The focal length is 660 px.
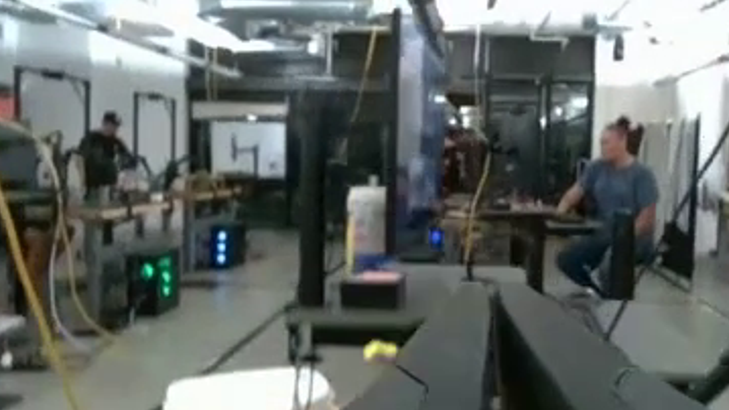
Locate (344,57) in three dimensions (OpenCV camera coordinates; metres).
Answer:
(-0.154, -1.222, 5.506)

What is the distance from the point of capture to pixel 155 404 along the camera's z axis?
3.167 m

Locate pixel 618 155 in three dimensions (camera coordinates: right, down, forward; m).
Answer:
(1.468, -0.287, 3.664)

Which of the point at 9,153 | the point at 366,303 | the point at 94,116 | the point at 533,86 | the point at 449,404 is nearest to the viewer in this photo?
the point at 449,404

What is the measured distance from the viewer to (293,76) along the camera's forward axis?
5.599 metres

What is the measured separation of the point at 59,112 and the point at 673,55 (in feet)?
15.367

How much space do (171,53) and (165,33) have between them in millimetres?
166

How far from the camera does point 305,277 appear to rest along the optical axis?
4.073 feet

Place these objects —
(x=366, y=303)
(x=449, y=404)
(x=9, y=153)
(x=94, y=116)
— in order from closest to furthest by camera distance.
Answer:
(x=449, y=404), (x=366, y=303), (x=9, y=153), (x=94, y=116)

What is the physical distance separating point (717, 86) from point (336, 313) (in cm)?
481.5

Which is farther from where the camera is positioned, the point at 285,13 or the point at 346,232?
the point at 285,13

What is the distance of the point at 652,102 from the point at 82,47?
4.484 m

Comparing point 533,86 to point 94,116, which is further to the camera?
point 94,116

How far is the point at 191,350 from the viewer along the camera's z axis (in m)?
3.933

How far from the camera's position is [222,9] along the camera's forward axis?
5.325m

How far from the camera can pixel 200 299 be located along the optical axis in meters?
5.144

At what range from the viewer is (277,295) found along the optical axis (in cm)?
522.2

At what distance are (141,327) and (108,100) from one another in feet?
6.547

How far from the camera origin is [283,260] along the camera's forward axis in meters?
6.176

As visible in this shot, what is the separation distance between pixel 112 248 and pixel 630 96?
393.1cm

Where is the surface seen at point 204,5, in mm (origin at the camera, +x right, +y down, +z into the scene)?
(-1246, -1575, 5314)

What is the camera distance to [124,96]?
548.0 centimetres

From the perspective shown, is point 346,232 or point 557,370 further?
point 346,232
